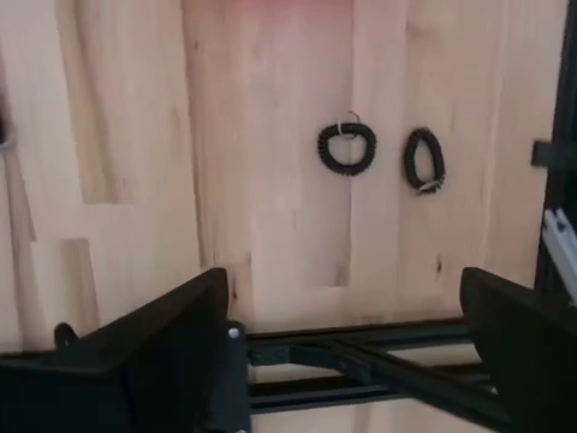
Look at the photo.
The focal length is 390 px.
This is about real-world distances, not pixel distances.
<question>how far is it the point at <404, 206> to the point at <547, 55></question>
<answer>19.0 cm</answer>
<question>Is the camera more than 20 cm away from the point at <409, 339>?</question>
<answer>yes</answer>
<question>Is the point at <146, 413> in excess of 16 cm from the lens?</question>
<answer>no</answer>
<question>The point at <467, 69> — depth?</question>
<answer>33.7 cm</answer>
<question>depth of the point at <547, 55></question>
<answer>34.1 cm</answer>
